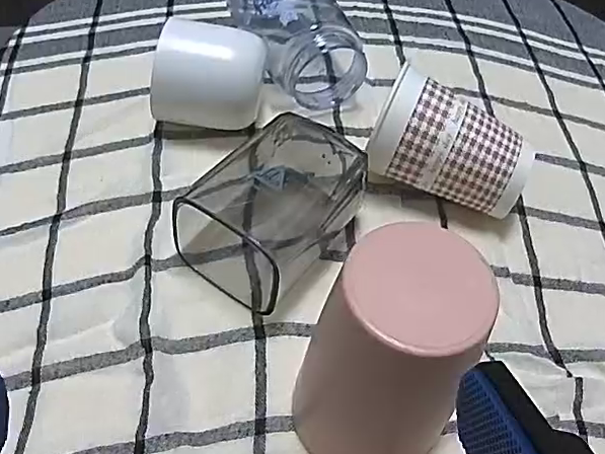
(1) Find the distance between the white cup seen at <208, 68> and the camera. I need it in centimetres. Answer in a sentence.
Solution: The distance between the lens and the white cup seen at <208, 68> is 37.1 centimetres.
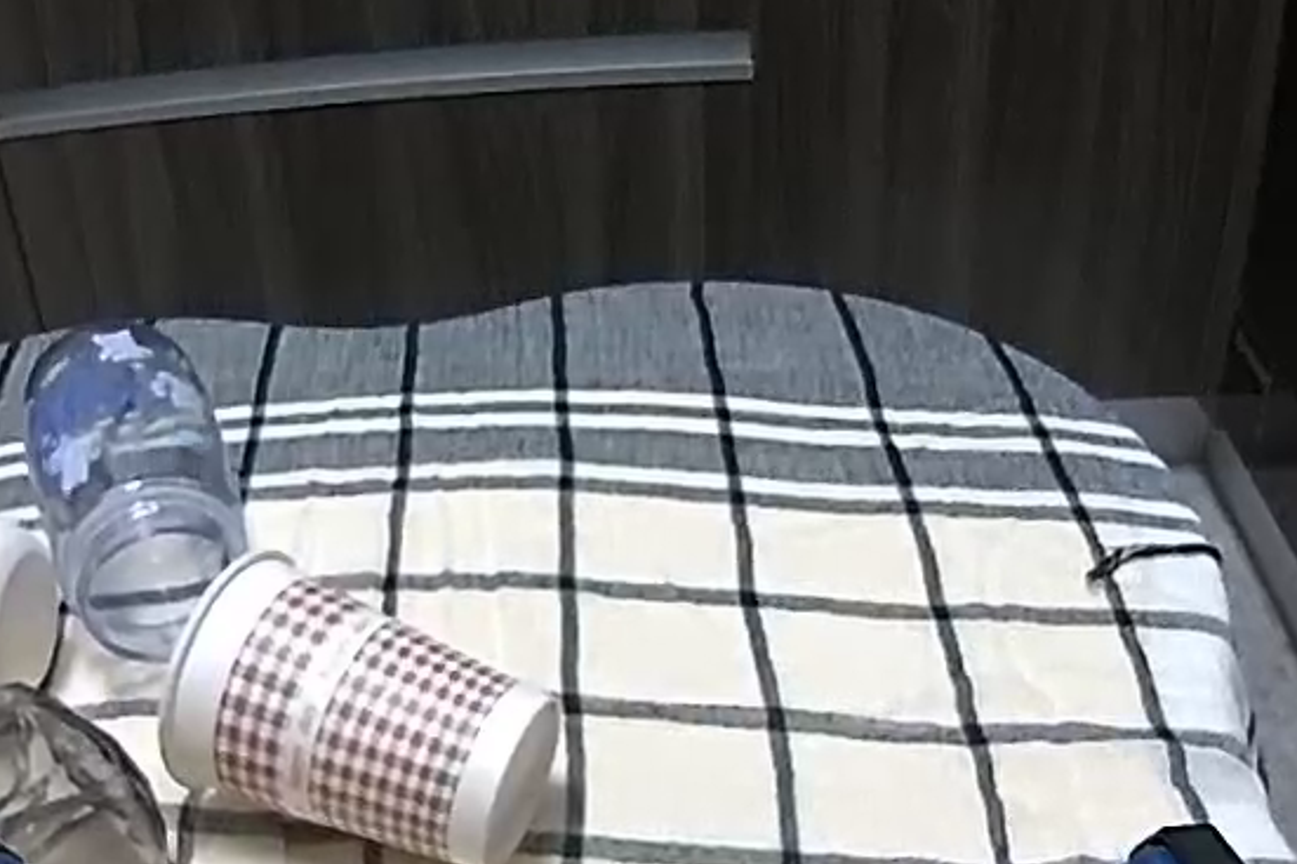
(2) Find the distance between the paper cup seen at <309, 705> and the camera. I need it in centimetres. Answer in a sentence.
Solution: The distance between the lens and the paper cup seen at <309, 705> is 37.2 centimetres.
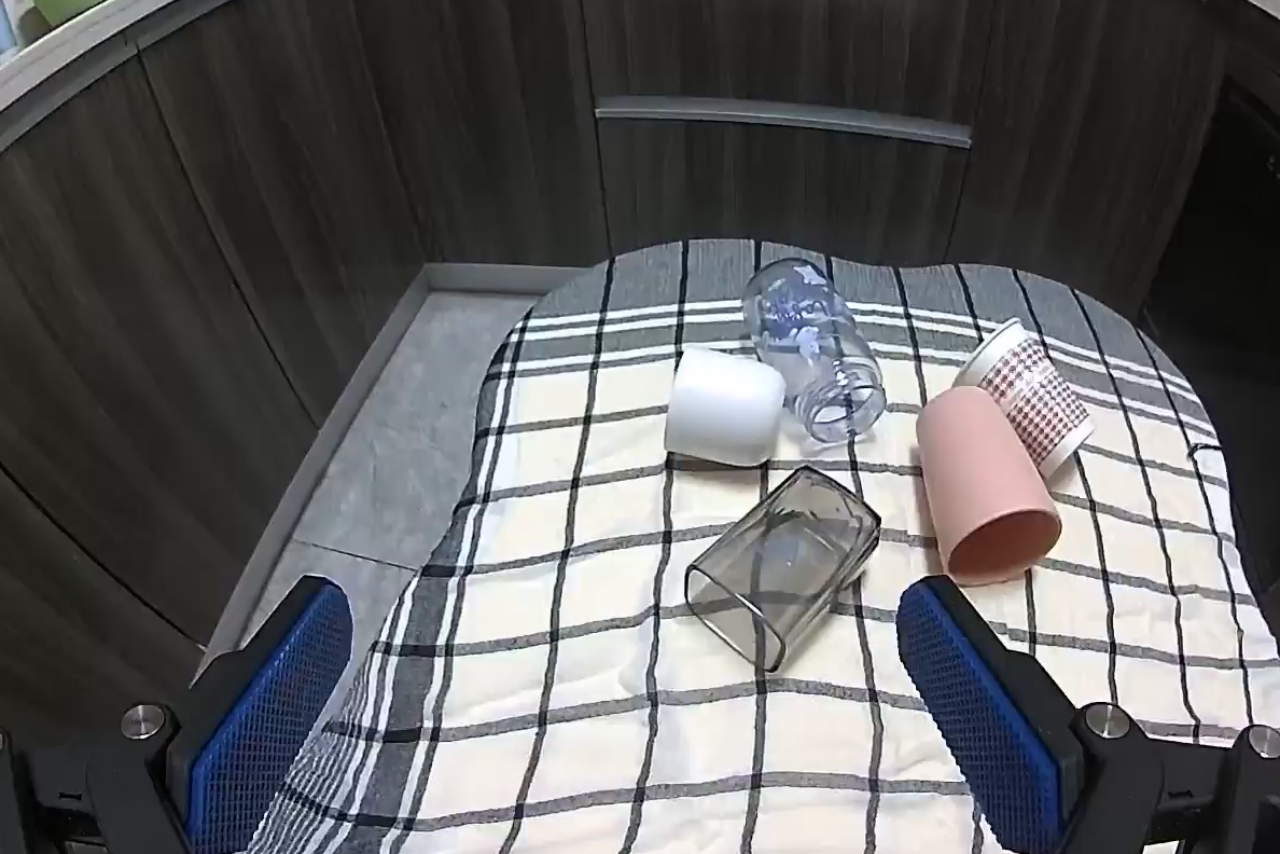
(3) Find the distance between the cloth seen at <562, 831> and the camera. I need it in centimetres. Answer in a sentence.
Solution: The distance between the lens and the cloth seen at <562, 831> is 27.6 centimetres.
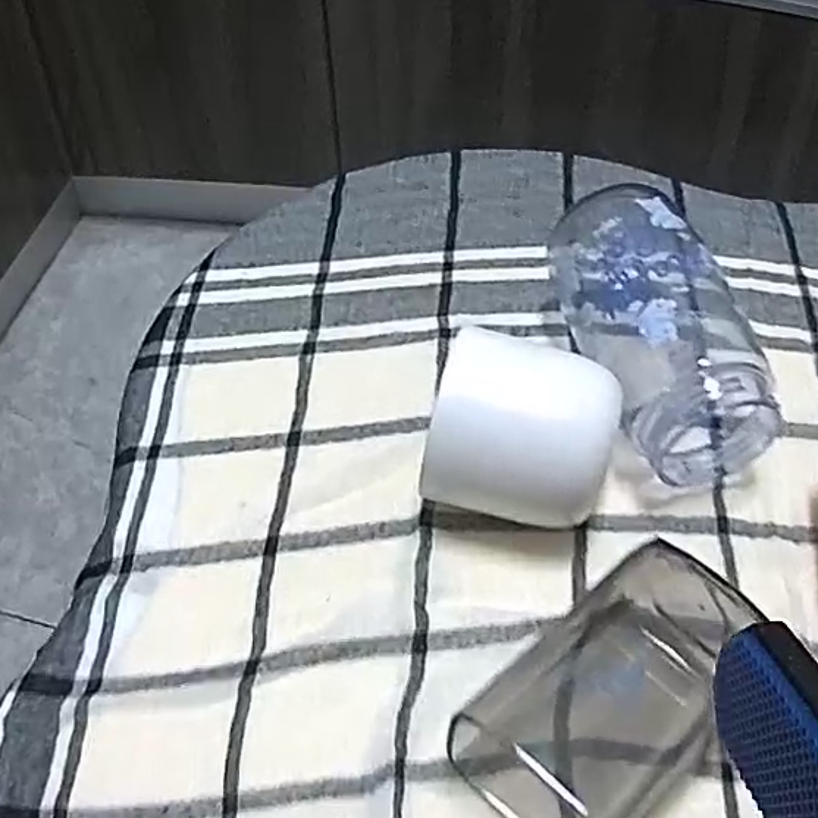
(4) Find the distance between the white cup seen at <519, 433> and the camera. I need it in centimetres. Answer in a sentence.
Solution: The distance between the lens and the white cup seen at <519, 433> is 31.1 centimetres.
